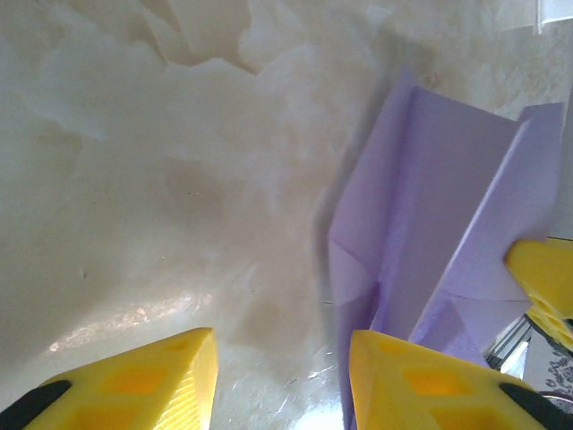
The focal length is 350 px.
By how much, and which way, is the paper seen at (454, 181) off to the side of the gripper?
Right: 0.082 meters.
In the wrist camera, up or down from the end effector centerline, how far is the paper?
Up: 0.014 meters.
how far ahead of the gripper tips is the paper along its axis
0.090 meters.
